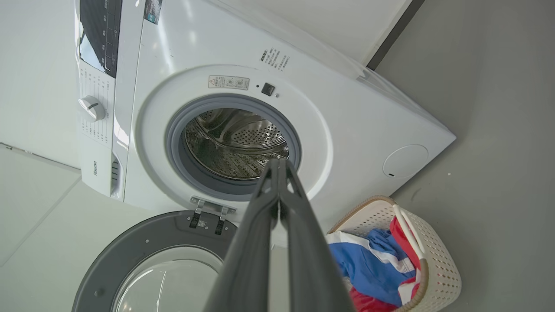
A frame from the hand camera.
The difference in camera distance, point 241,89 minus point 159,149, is -9 cm.
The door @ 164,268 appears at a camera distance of 53 cm.
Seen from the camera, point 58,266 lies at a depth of 87 cm.
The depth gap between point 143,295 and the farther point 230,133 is 41 cm.
